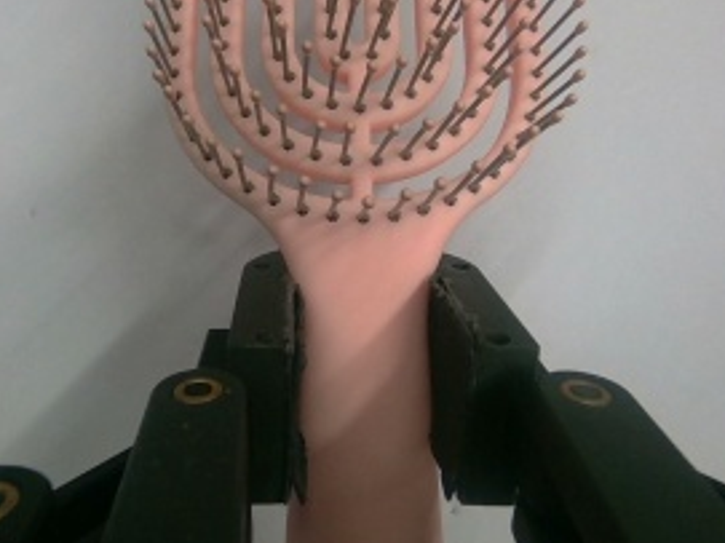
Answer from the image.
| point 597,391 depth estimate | 0.07 metres |
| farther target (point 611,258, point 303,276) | Point 611,258 |
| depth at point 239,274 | 0.15 metres |
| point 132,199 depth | 0.15 metres |
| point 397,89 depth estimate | 0.09 metres |
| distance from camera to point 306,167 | 0.08 metres |
